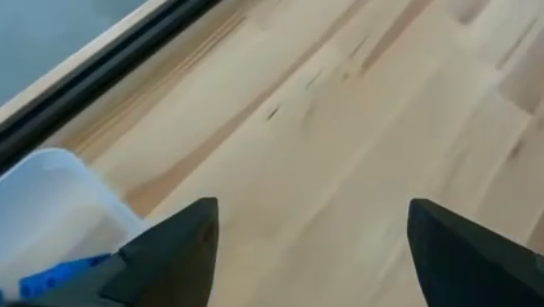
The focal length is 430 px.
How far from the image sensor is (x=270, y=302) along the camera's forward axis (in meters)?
0.281

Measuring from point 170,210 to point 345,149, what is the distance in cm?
13.9

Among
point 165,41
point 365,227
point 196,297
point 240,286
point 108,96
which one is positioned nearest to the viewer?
point 196,297

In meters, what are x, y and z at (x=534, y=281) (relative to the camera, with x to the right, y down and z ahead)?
(0.041, 0.020, 0.065)

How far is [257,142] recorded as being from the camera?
327mm

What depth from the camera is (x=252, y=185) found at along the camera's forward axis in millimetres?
313

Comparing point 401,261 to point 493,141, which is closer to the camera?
point 401,261

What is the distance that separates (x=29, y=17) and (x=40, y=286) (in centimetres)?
148.1

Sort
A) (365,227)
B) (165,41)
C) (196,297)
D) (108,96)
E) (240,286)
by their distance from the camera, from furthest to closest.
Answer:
1. (165,41)
2. (108,96)
3. (365,227)
4. (240,286)
5. (196,297)

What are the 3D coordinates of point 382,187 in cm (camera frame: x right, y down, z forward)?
(8.4, 2.6, 32.2)

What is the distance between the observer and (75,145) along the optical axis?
1.022 feet

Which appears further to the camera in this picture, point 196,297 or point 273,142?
point 273,142

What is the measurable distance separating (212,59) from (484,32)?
25.5 cm

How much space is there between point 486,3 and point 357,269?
297 millimetres

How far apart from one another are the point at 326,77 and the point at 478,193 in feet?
0.500

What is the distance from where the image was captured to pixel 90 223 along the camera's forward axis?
0.292 metres

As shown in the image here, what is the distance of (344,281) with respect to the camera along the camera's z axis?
0.955 ft

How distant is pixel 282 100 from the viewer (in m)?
0.344

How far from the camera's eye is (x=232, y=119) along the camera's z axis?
13.10 inches

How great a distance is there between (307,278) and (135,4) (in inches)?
56.31

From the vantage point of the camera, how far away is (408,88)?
1.182 feet

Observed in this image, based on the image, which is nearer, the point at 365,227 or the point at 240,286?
the point at 240,286

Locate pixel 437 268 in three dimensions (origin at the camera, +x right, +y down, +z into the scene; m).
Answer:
(0.035, 0.024, 0.090)
